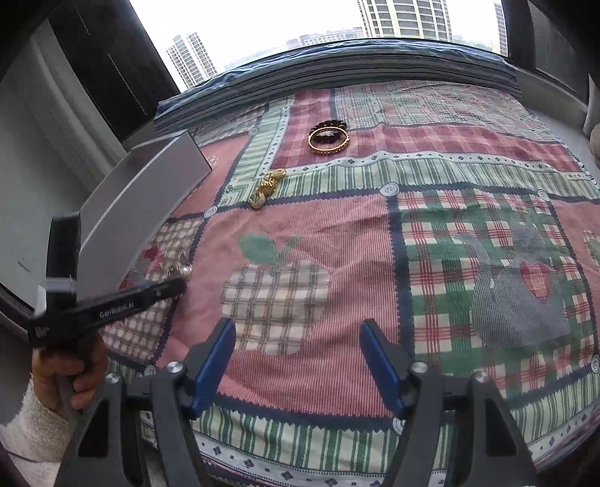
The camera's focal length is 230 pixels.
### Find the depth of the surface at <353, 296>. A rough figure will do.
About 19 centimetres

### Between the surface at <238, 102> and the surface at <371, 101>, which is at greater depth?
The surface at <238, 102>

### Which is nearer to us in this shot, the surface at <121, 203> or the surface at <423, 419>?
The surface at <423, 419>

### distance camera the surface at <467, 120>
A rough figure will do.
About 28 centimetres

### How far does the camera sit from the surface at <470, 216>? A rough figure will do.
About 19 centimetres

